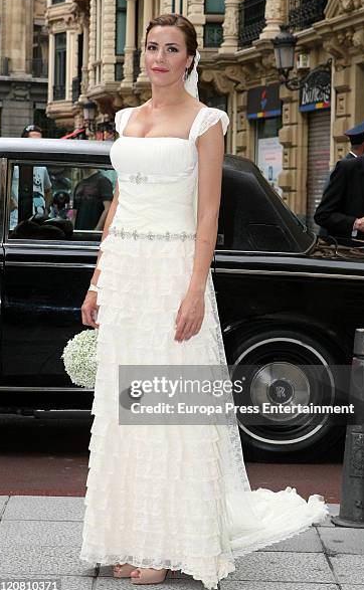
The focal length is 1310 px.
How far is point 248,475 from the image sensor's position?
730 centimetres

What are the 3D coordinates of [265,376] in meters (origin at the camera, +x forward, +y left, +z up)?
(7.54, -0.48, -0.47)

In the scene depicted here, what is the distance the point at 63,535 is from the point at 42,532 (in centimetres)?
10

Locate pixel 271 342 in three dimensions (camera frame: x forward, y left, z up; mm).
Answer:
(7540, -519, -273)

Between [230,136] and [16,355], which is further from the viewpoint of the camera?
[230,136]

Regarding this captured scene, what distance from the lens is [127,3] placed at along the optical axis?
46636 millimetres

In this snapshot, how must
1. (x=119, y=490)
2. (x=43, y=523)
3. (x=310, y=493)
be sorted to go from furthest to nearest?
(x=310, y=493), (x=43, y=523), (x=119, y=490)

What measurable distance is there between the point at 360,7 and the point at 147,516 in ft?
64.6

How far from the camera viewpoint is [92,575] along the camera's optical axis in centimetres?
491

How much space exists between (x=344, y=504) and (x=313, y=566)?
79 centimetres

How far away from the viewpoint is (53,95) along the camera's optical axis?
208 feet

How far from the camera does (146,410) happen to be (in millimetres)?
4930

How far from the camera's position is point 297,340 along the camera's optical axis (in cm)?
754

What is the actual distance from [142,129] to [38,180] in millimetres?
2931

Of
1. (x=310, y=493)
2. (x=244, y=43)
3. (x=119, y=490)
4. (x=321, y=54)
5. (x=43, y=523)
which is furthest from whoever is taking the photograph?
(x=244, y=43)

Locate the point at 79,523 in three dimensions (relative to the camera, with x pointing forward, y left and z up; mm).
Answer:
(5740, 448, -1003)

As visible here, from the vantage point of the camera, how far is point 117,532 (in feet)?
15.8

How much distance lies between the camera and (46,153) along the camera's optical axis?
25.1ft

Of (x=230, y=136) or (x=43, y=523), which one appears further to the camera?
(x=230, y=136)

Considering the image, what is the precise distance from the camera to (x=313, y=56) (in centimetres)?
2762

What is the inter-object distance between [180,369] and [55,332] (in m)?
2.67

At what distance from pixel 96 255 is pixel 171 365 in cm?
270

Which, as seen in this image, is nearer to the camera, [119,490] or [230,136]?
[119,490]
